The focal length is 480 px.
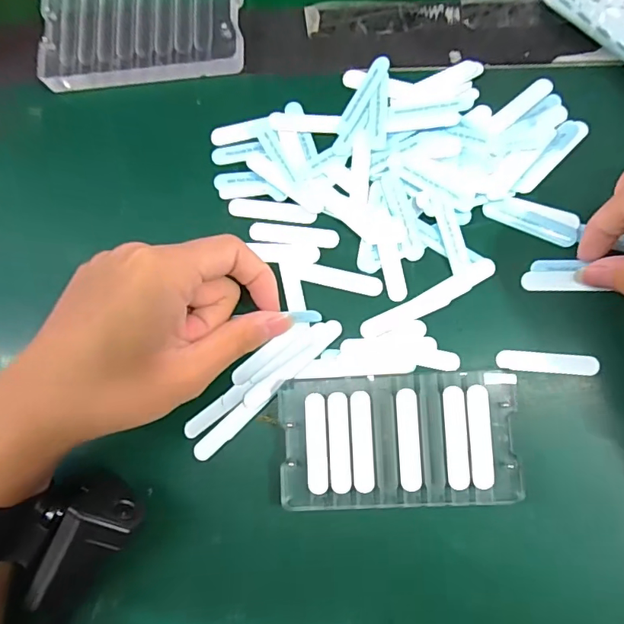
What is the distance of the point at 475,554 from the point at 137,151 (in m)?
0.302

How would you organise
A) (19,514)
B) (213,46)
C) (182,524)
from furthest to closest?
(213,46) > (182,524) > (19,514)

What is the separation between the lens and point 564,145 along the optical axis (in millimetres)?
261

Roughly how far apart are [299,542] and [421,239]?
0.583ft

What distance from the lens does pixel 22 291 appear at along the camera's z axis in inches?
12.51

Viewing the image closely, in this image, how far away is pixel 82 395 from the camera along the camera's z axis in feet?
0.693

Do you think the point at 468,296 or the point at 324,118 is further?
the point at 324,118

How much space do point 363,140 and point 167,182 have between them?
0.119 m

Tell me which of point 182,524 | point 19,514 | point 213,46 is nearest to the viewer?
point 19,514

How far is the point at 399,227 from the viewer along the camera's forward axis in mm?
267

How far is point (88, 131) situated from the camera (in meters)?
0.322

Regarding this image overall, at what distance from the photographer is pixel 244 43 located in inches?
12.30

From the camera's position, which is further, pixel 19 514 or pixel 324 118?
pixel 324 118

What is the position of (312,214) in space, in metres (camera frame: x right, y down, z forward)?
(0.001, -0.054, 0.280)

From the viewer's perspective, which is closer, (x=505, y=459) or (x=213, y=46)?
(x=505, y=459)

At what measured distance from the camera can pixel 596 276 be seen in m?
0.235

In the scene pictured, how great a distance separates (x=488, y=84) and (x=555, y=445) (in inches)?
7.93

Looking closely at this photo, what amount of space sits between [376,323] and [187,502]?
14.5cm

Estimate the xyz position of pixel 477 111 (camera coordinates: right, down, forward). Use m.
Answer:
(0.092, -0.110, 0.272)

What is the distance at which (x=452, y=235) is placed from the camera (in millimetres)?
259

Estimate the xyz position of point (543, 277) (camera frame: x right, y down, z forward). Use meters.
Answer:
(0.124, -0.018, 0.251)

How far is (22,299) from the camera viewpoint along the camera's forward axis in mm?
318

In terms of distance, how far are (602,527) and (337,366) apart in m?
0.161
